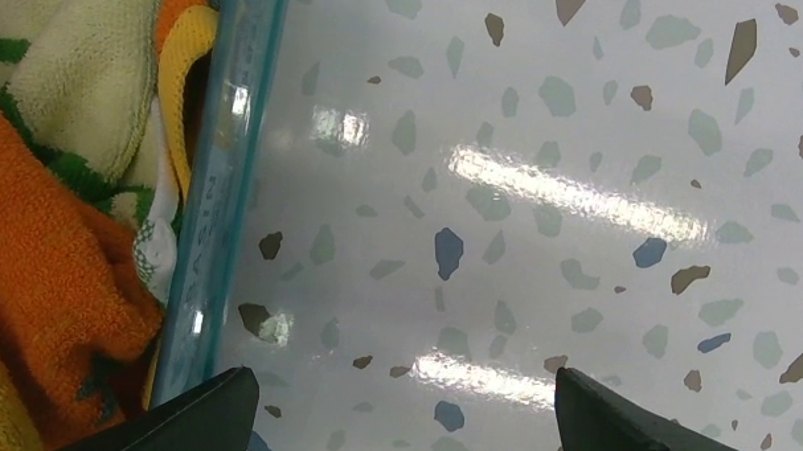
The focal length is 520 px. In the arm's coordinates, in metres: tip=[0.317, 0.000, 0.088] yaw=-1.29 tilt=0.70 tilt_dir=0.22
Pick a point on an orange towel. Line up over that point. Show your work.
Orange towel: at (77, 311)
Going straight down, the gripper lands at: (402, 323)
Offset right in the image ≈ -0.079 m
Offset up in the image ≈ 0.024 m
Image right, in the arm's axes = (cos(yaw), sin(yaw)) = (cos(-1.29), sin(-1.29)) = (0.277, -0.961)
Image up, in the arm's axes = (-sin(yaw), cos(yaw)) = (0.961, 0.277)
Move = offset right × image right + offset up × image up = -0.079 × (0.277, -0.961) + 0.024 × (0.961, 0.277) = (0.001, 0.083) m
New position = tip + move = (0.317, 0.000) + (0.001, 0.083) = (0.318, 0.083) m
Length of the move = √(0.001² + 0.083²) = 0.083 m
Lined up already (within 0.02 m)? 0.083 ≥ 0.02, so no
